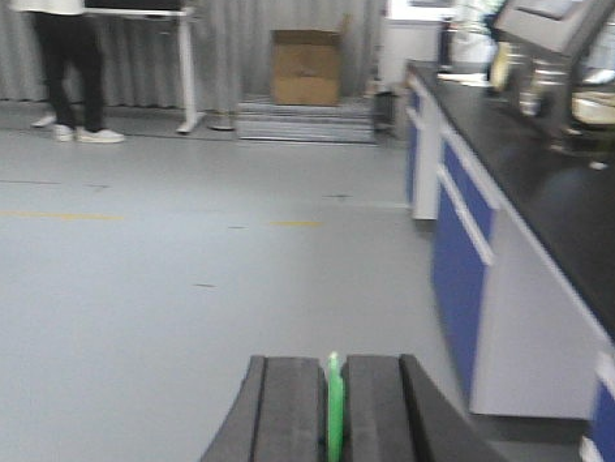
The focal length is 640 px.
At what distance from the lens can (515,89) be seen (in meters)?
1.92

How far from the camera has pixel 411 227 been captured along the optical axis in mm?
3110

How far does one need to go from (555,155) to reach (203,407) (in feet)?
3.80

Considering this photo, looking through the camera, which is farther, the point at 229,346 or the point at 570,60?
the point at 229,346

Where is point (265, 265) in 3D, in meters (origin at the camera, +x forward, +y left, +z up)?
(2.730, 0.179, -0.147)

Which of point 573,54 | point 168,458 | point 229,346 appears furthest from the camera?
point 229,346

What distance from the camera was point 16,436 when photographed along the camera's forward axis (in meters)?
1.73

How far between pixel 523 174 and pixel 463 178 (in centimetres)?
45.6

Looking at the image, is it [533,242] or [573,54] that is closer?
[533,242]

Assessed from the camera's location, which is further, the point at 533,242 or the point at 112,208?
the point at 112,208

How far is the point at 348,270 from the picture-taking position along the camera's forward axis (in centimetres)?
266.8

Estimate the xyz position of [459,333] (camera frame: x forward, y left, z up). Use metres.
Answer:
(1.844, -0.437, -0.296)

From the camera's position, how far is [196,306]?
2.39m

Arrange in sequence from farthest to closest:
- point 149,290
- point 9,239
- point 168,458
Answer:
point 9,239 > point 149,290 > point 168,458

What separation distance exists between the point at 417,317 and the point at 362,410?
7.367ft

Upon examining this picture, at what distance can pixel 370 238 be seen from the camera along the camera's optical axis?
2994mm

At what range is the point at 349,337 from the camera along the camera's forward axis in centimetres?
217.8

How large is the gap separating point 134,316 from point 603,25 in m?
1.73

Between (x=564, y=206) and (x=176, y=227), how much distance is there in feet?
7.31

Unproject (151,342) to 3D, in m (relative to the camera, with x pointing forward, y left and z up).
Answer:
(2.163, 0.516, -0.371)

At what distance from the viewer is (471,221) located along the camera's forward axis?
172.6 centimetres

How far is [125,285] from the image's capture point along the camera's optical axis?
255.3 cm

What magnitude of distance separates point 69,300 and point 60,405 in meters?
0.66
